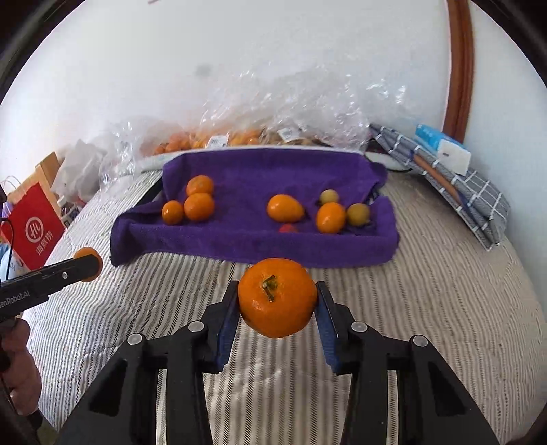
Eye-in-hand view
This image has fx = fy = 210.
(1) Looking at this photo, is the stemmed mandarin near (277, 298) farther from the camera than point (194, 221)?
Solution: No
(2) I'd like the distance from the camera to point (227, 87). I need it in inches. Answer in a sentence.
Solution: Point (227, 87) has a depth from the camera of 16.1 inches.
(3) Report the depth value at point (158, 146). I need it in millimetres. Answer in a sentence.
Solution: The depth of point (158, 146) is 391 millimetres.
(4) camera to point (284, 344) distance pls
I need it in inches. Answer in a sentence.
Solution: Measured from the camera, point (284, 344) is 6.1 inches away.
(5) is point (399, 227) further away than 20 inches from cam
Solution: No
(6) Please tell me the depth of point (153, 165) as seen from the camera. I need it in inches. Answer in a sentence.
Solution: Point (153, 165) has a depth from the camera of 15.4 inches.
